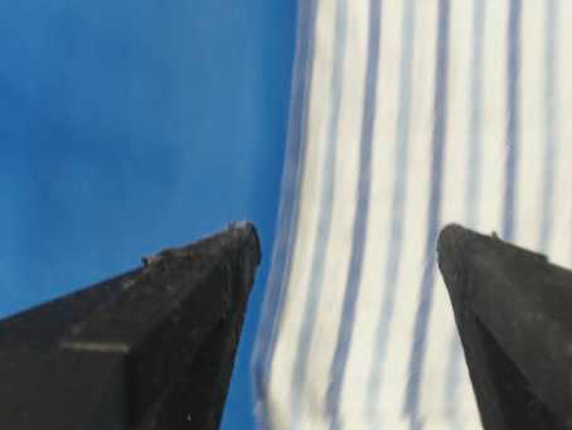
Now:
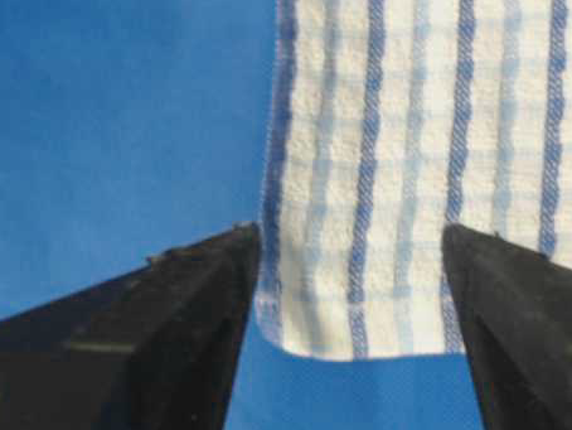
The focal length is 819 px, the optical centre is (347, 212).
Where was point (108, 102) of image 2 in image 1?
[103, 231]
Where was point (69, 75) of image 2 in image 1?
[74, 207]
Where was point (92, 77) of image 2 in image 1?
[92, 210]
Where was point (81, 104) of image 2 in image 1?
[80, 230]
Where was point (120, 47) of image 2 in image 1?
[118, 188]
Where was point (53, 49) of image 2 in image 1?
[63, 186]
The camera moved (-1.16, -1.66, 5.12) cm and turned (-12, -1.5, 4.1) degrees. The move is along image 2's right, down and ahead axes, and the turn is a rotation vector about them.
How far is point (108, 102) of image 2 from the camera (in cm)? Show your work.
In image 1: (103, 231)
Lens distortion: small
With the camera's turn undone = (103, 231) rotated by (12, 1.5, -4.1) degrees = (119, 75)
Shift in y = 75 - 102 = -27 px
Pixels from centre = 75 - 212 = -137 px
Depth = (focal length * move down - pixels from centre * move ahead) / shift = (819 * (-1.66) - (-137) * 5.12) / (-27) = (-1359.54 - (-701.44)) / (-27) = -658.1 / (-27) = 24.4 cm
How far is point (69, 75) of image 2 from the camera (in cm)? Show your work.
In image 1: (74, 207)
Lens distortion: small
With the camera's turn undone = (74, 207) rotated by (12, 1.5, -4.1) degrees = (86, 53)
Shift in y = 53 - 75 = -22 px
Pixels from centre = 53 - 212 = -159 px
Depth = (focal length * move down - pixels from centre * move ahead) / shift = (819 * (-1.66) - (-159) * 5.12) / (-22) = (-1359.54 - (-814.08)) / (-22) = -545.46 / (-22) = 24.8 cm
